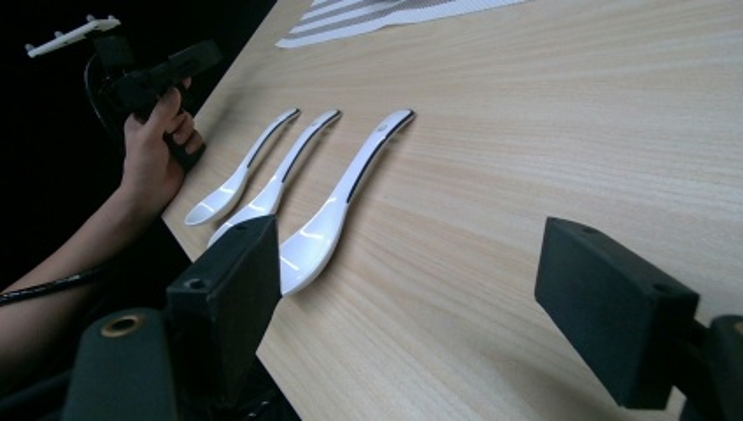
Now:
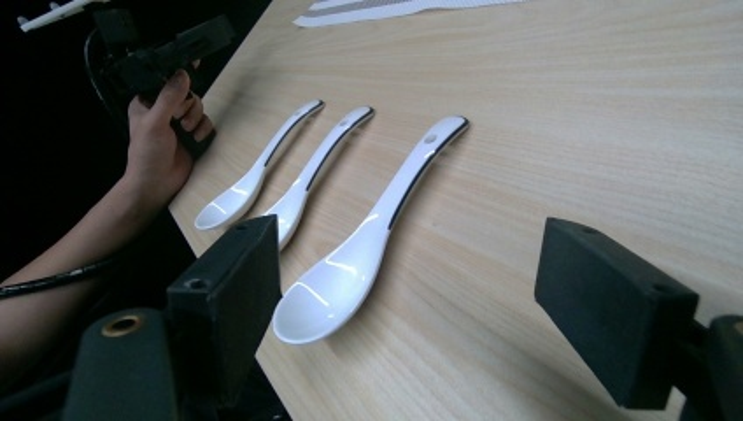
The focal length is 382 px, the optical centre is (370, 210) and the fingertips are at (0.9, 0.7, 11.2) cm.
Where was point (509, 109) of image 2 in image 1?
[446, 100]
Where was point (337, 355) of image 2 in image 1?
[305, 313]
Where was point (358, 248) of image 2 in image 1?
[322, 223]
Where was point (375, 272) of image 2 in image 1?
[336, 239]
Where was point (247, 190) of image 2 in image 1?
[233, 188]
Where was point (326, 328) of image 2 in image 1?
[293, 285]
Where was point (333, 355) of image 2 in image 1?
[303, 313]
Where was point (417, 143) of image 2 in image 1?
[371, 133]
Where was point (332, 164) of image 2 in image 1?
[305, 160]
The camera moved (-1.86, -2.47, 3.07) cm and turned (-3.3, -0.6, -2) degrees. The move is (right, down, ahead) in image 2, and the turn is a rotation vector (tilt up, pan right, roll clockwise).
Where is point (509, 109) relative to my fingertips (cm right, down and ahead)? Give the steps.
Match in image 1: (446, 100)
Lens distortion: small
With the camera's turn undone = (446, 100) rotated by (3.3, 0.6, 2) degrees = (456, 78)
Disparity in x = 456 - 509 = -53 px
Pixels from centre = 456 - 370 = 86 px
Depth = (focal length × move right - pixels from centre × move ahead) / disparity = (382 × (-1.86) - 86 × 3.07) / (-53) = (-710.52 - 264.02) / (-53) = -974.54 / (-53) = 18.4 cm
Right of the camera = (x - centre x) × depth / focal length = (509 - 370) × 18.4 / 382 = 6.7 cm
Down from the camera = (y - centre y) × depth / focal length = (109 - 210) × 18.4 / 382 = -4.9 cm
From the fingertips = (right, down, depth) - fingertips = (6.7, -4.9, 18.4) - (0.9, 0.7, 11.2) = (5.8, -5.6, 7.2) cm
Between the fingers? no
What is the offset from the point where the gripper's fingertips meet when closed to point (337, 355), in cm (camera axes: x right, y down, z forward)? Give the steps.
Match in image 1: (305, 313)
Lens distortion: small
With the camera's turn undone = (305, 313) rotated by (3.3, 0.6, 2) degrees = (307, 287)
Disparity in y = 287 - 355 = -68 px
Pixels from centre = 287 - 210 = 77 px
Depth = (focal length × move down - pixels from centre × move ahead) / disparity = (382 × (-2.47) - 77 × 3.07) / (-68) = (-943.54 - 236.39) / (-68) = -1179.93 / (-68) = 17.4 cm
Right of the camera = (x - centre x) × depth / focal length = (337 - 370) × 17.4 / 382 = -1.5 cm
Down from the camera = (y - centre y) × depth / focal length = (355 - 210) × 17.4 / 382 = 6.6 cm
From the fingertips = (right, down, depth) - fingertips = (-1.5, 6.6, 17.4) - (0.9, 0.7, 11.2) = (-2.4, 5.9, 6.2) cm
Between the fingers? no
